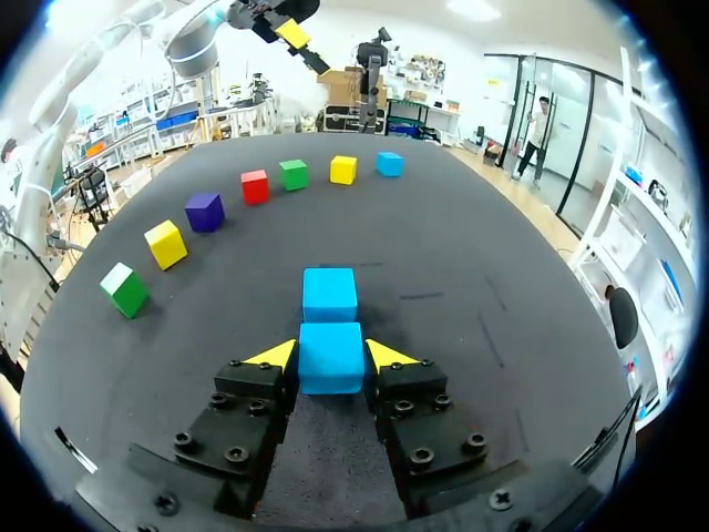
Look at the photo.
Question: How far is the blue cube at [330, 357] away from the spot at pixel [322, 399]?
Answer: 3.6 cm

Question: Estimate the real-world distance between the spot at pixel [435, 340] and the spot at pixel [351, 81].
Answer: 392.7 cm

Question: Between the spot at pixel [276, 391] and the spot at pixel [471, 351], what's the distance?
Answer: 13.0 cm

Question: Is the spot at pixel [355, 131] farther from the camera than the blue cube at [330, 357], or is it the other way around?
Answer: the spot at pixel [355, 131]

Question: I'd like the distance from the camera to the spot at pixel [471, 351].
Answer: 13.2 cm

Question: How distant is the spot at pixel [355, 131] from the spot at pixel [365, 92]?
Answer: 109.3 cm

Question: Which is closer to the camera if you compare the spot at pixel [365, 92] and the spot at pixel [351, 81]?
Answer: the spot at pixel [365, 92]

